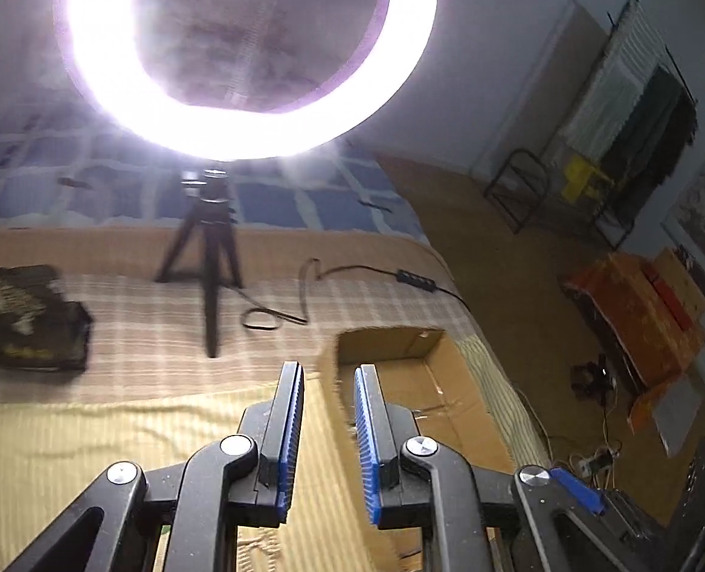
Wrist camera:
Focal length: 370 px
Tell me how far into the scene the spot at pixel <55, 191> sits, measured from the camera.
A) 30.1 centimeters B) 44.9 centimeters C) 20.2 centimeters
Answer: B
Tell me how far into the scene the spot at pixel <449, 69> sits, measured from the camera.
A) 158.7 centimeters B) 290.7 centimeters
Answer: A
Tell me how far into the scene the spot at pixel <378, 3> sits, measured from the camera.
A) 34.6 centimeters B) 21.2 centimeters C) 7.9 centimeters D) 12.9 centimeters
Answer: B
Tell me how far into the scene the spot at pixel <441, 388> sits, measured from the camera.
A) 222.8 centimeters B) 46.4 centimeters C) 21.2 centimeters D) 101.7 centimeters
Answer: B
Tell me how far into the scene the spot at pixel <643, 262> sits, measured from the camera.
A) 718.5 centimeters B) 340.7 centimeters C) 161.6 centimeters
Answer: C
Tell me how far into the scene the spot at pixel <510, 181> sits, measured from the camera.
A) 381.8 centimeters B) 225.3 centimeters C) 133.0 centimeters
Answer: B
